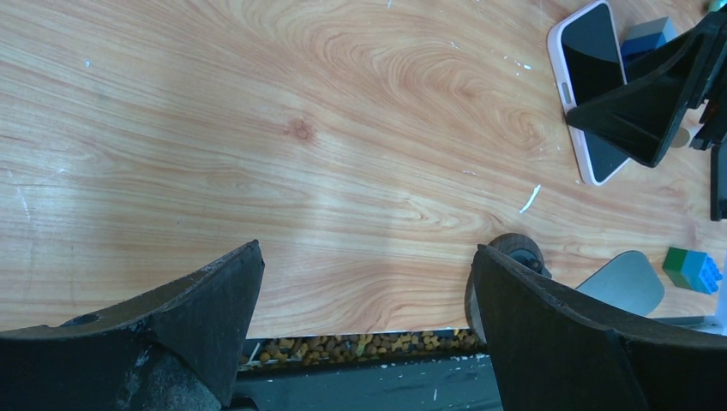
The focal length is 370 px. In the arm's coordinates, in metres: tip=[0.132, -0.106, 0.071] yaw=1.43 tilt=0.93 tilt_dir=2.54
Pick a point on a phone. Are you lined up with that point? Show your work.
Phone: pixel (584, 50)
Where the gripper would land, going straight down: (304, 229)
Error right in the image ~ 0.245 m
Error up in the image ~ 0.139 m
Image right, in the arm's axes = (cos(yaw), sin(yaw)) = (cos(1.43), sin(1.43)) = (0.140, 0.990)
Image up, in the arm's axes = (-sin(yaw), cos(yaw)) = (-0.990, 0.140)
Move = error right * image right + error up * image up = 0.245 * (0.140, 0.990) + 0.139 * (-0.990, 0.140) = (-0.103, 0.262) m
New position = tip + move = (0.132, -0.106) + (-0.103, 0.262) = (0.029, 0.156) m
Distance to move = sqrt((-0.103)**2 + 0.262**2) = 0.282 m
Lined up (within 0.02 m)? 0.282 >= 0.02, so no
